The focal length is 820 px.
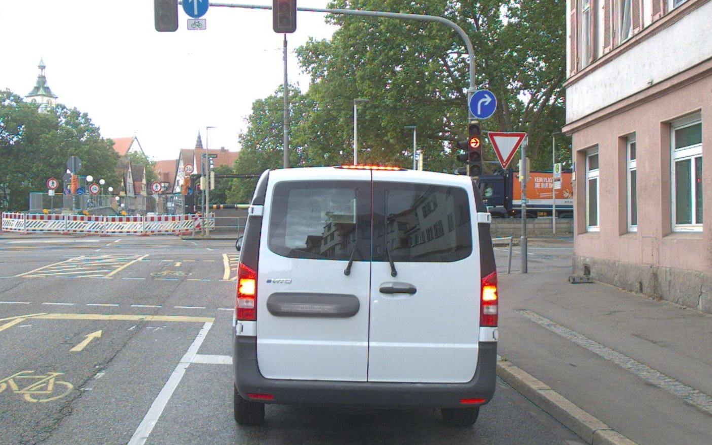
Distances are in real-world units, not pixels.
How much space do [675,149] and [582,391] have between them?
27.3ft

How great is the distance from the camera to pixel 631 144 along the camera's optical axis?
16409mm

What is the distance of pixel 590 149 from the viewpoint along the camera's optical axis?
62.6ft

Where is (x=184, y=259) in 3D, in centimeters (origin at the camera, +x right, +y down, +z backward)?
(-517, 105, -2450)

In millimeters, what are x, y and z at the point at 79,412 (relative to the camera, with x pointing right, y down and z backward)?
(-2203, 1445, -6458)

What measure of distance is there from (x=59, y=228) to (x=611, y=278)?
4015cm

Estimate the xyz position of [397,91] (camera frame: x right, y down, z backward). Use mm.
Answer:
(2165, -6462, -42726)

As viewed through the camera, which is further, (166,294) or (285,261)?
(166,294)

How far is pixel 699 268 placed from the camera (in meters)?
12.9

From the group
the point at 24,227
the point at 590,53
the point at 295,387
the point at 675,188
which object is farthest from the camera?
the point at 24,227

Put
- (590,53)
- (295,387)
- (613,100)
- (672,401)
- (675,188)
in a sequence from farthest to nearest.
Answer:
(590,53), (613,100), (675,188), (672,401), (295,387)

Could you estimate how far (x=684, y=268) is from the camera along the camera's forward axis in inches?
528

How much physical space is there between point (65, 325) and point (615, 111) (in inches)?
437

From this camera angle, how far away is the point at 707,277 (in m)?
12.5

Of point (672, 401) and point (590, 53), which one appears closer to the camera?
point (672, 401)

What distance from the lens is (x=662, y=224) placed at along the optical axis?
14.4 metres

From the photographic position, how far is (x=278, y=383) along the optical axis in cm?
534

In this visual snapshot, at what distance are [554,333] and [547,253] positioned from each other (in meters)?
17.7

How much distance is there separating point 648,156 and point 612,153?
6.63ft

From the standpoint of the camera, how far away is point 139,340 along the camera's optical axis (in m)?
9.83

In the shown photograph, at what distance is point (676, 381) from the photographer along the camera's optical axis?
7969mm

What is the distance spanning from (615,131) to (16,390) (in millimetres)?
13021

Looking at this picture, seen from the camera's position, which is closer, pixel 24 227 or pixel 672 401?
pixel 672 401
